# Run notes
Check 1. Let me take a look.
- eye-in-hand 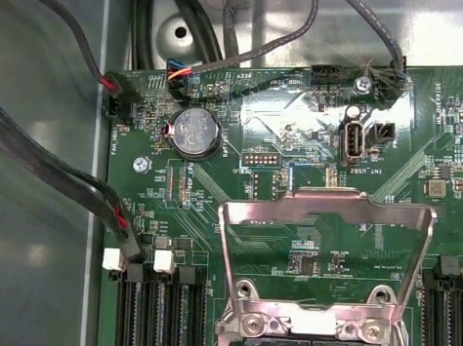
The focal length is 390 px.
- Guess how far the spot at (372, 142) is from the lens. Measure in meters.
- About 0.163m.
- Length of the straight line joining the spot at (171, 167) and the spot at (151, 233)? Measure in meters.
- Roughly 0.030m in a straight line.
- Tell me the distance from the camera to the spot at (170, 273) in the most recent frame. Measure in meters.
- I'd estimate 0.160m.
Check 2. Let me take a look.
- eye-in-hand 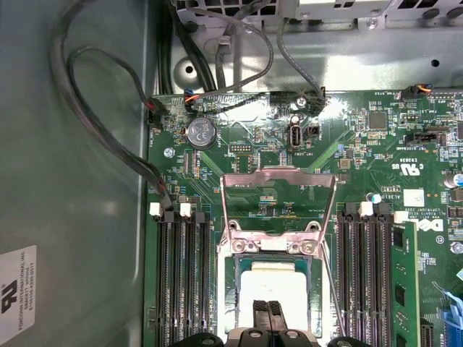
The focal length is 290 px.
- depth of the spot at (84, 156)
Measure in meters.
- Approximately 0.144m.
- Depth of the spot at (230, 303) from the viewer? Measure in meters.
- 0.193m, roughly.
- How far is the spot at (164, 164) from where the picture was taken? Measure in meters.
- Looks like 0.201m.
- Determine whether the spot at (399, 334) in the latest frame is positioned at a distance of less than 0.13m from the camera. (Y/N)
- N.
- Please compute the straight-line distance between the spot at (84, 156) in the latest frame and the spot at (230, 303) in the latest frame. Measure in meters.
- I'd say 0.130m.
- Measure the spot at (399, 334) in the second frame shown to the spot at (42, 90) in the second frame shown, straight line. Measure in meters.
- Around 0.242m.
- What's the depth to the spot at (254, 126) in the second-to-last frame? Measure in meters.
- Close to 0.169m.
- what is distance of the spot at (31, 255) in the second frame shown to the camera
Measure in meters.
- Close to 0.109m.
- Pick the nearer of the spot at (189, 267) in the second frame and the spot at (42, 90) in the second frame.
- The closer one is the spot at (42, 90) in the second frame.
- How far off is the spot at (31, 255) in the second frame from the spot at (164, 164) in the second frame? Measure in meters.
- Approximately 0.105m.
